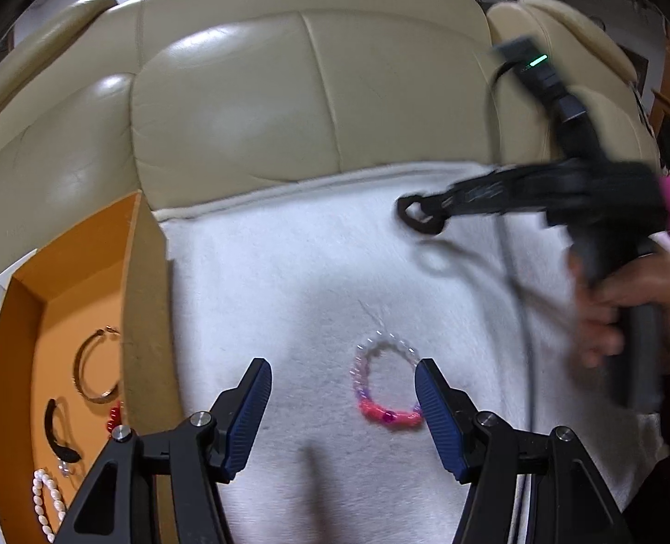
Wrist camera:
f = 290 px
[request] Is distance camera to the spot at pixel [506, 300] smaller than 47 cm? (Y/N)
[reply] Y
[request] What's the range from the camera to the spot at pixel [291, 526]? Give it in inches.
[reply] 4.0
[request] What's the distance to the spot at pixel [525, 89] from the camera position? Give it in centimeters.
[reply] 9.9
